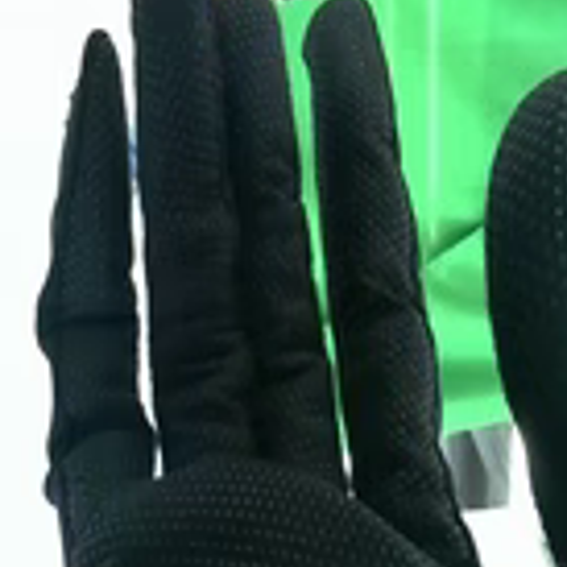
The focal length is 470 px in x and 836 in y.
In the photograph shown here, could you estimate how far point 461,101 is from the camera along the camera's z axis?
4.388 feet

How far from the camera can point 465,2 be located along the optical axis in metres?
1.27

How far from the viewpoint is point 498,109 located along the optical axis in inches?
53.08

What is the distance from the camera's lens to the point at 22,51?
18.9cm

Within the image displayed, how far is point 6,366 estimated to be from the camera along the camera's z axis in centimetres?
17.6

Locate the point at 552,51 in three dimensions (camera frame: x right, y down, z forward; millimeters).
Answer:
(740, -361, 1317)

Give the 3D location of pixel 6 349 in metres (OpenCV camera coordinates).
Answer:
(-0.108, 0.015, 0.176)

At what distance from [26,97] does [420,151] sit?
1.28 m

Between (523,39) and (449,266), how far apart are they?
16.36 inches

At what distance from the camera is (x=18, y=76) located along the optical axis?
186 millimetres

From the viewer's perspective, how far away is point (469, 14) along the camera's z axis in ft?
4.20

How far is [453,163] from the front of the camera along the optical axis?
4.526ft

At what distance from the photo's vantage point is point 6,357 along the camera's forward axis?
0.18 metres

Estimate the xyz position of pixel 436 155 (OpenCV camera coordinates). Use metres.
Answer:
(0.439, -0.209, 1.370)

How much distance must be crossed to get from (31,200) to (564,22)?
1460 millimetres
